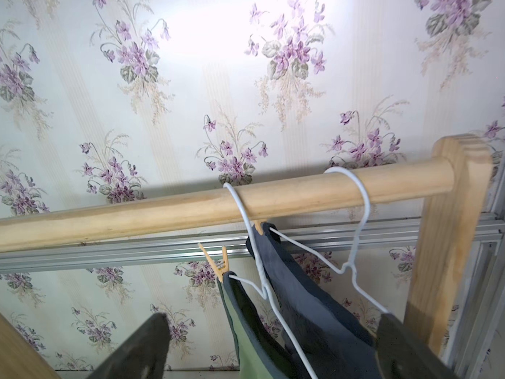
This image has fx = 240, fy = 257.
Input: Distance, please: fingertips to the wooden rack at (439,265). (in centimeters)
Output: 19.5
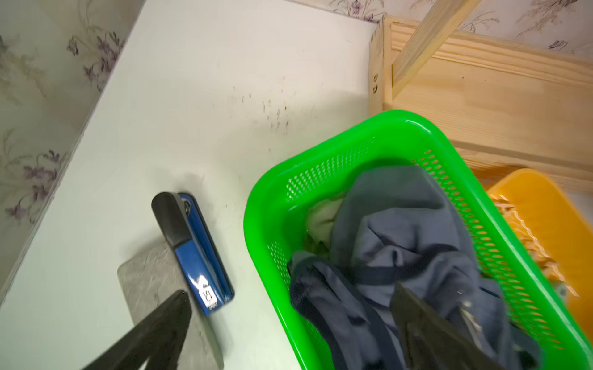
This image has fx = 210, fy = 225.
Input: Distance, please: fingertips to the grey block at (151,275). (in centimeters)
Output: 22.7
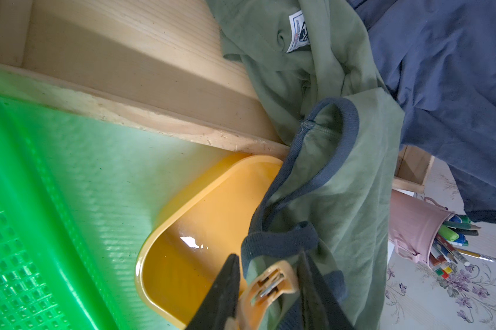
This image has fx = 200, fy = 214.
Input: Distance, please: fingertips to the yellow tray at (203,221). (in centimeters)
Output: 16.4
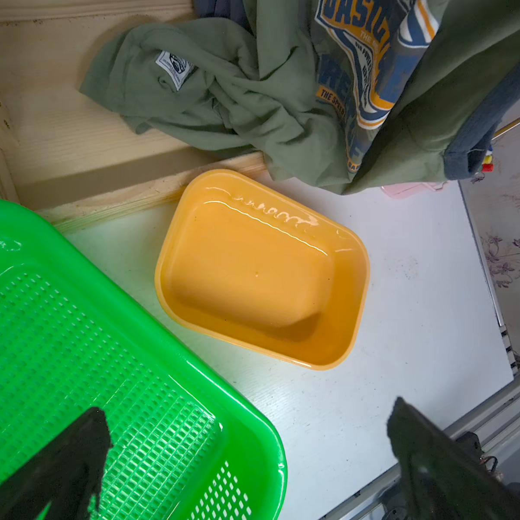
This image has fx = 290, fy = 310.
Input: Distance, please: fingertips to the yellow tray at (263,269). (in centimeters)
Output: 29.3
